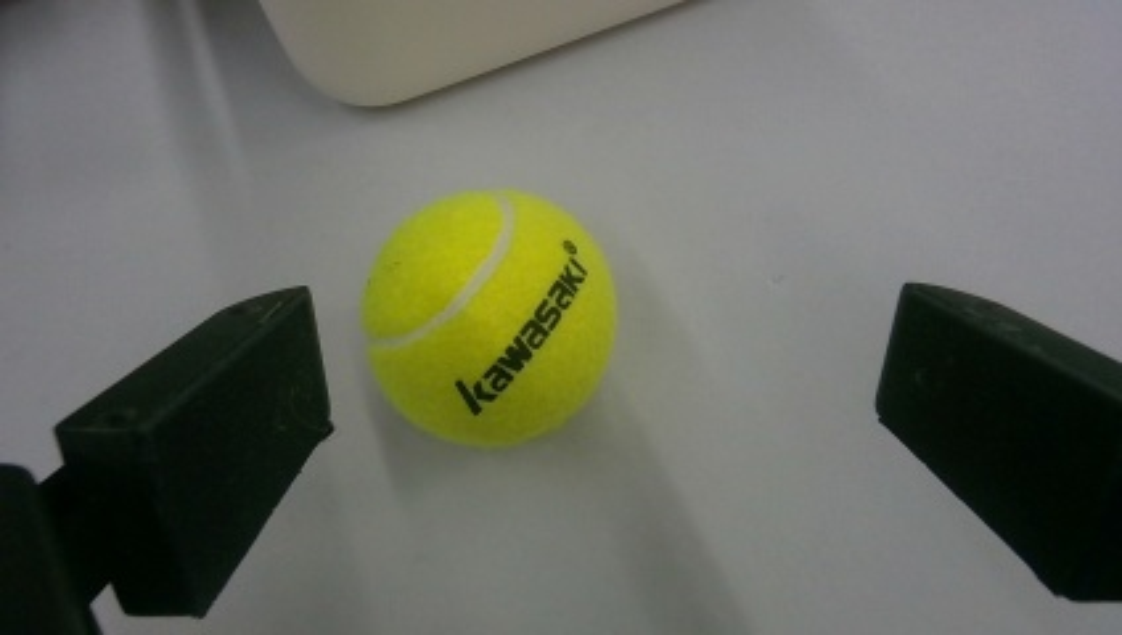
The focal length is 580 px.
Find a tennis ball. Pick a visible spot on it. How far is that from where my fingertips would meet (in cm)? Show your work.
Where the fingertips would meet: at (605, 361), depth ≈ 11.2 cm
Tennis ball: at (488, 297), depth ≈ 12.3 cm
Forward = object depth - fingertip depth = 12.3 - 11.2 = 1.1 cm
Right of the fingertips ≈ -2.4 cm
Down from the fingertips ≈ -1.3 cm
Total distance = sqrt(forward^2 + right^2 + down^2) = sqrt(1.1^2 + (-2.4)^2 + (-1.3)^2) = 2.9 cm
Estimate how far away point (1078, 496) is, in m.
0.063
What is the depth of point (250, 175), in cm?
21.7
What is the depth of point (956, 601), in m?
0.153
